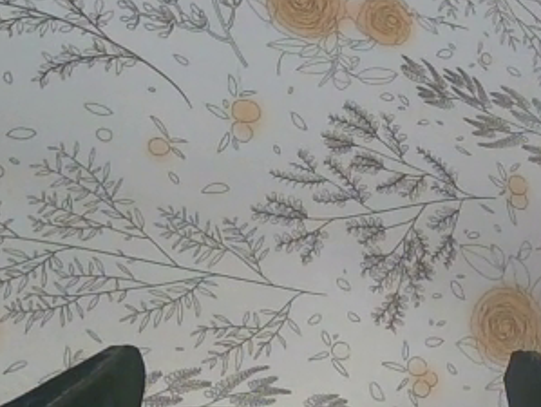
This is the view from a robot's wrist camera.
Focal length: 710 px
**distance the spot at pixel (317, 214) and the spot at pixel (299, 49)
[millimetres] A rough figure will do.**
79 mm

**Tell me how far into the scene the spot at pixel (317, 214) sits, measured from the camera. [millimetres] A rough figure will do.**
318 mm

**How far back from the lens is the spot at pixel (268, 306) (millimetres)? A rough figure will do.**
301 mm

**Camera-wise, the spot at pixel (4, 102) or the spot at pixel (447, 140), which is closer?**
The spot at pixel (4, 102)

**In this picture, how far from the camera is the spot at pixel (299, 49) (millimetres)? A rough figure will do.**
338 mm

**camera to the spot at pixel (429, 104) distance pls
[millimetres] A rough figure will do.**
347 mm

